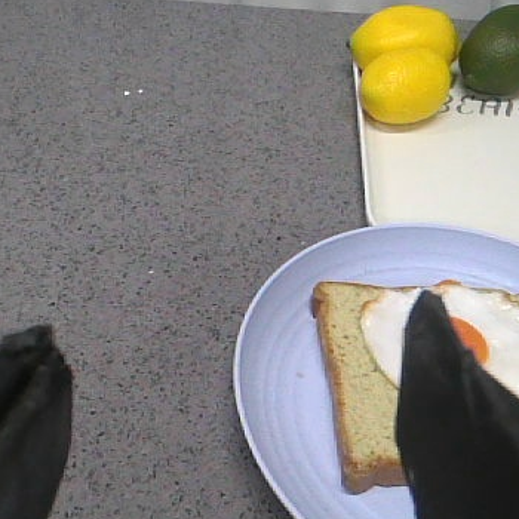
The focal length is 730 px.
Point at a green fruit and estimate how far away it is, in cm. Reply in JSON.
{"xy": [504, 52], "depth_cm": 57.2}
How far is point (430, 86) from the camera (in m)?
0.541
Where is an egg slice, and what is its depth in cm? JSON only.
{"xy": [510, 341], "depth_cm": 36.7}
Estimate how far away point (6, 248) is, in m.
0.450
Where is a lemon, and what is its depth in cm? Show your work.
Pixel: (405, 82)
Opposite edges: (361, 86), (448, 86)
Span in pixels = 448 - 361 = 87 px
Physical span ~ 6.5 cm
Depth = focal length * physical span / span in pixels = 730 * 6.5 / 87 = 54.5 cm
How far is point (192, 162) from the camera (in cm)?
52.7
